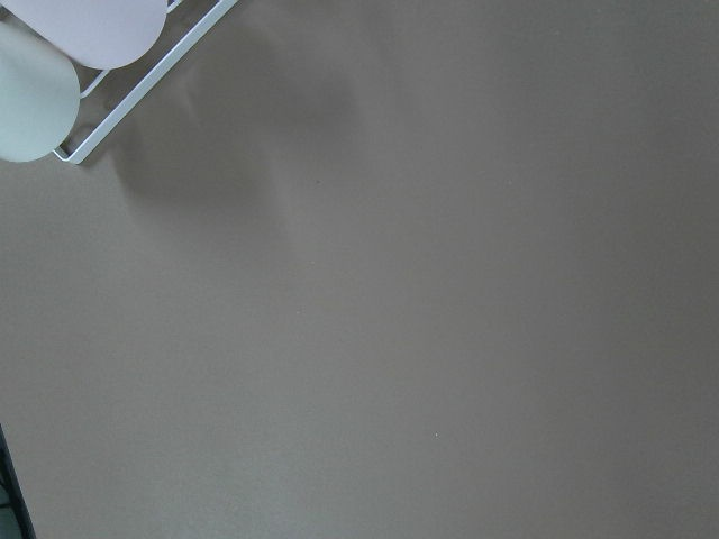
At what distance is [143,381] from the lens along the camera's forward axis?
403 mm

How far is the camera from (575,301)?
379 millimetres

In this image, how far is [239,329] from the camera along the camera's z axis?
1.299ft

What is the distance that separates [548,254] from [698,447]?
179 millimetres

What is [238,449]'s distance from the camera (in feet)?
1.315

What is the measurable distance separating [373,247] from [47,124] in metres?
0.216

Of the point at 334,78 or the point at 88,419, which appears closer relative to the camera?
the point at 334,78

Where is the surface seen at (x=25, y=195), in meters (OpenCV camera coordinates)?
(-0.257, -0.059, 0.400)

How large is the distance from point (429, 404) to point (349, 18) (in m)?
0.289

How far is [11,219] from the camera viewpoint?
1.319 ft

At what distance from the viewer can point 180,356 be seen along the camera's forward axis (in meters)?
0.400

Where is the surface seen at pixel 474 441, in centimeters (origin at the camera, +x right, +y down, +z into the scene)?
(8.5, 12.6, 39.0)

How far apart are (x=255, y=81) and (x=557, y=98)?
219 mm

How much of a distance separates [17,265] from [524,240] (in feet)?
1.265

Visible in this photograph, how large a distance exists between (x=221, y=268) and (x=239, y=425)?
0.120 metres

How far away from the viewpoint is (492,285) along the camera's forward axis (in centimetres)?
38.3

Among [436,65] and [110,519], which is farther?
[110,519]

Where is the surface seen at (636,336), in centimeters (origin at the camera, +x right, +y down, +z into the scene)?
(20.0, 4.6, 37.8)

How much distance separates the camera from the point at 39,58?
26.9cm

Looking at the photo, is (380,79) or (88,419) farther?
(88,419)

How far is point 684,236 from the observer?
0.372 meters
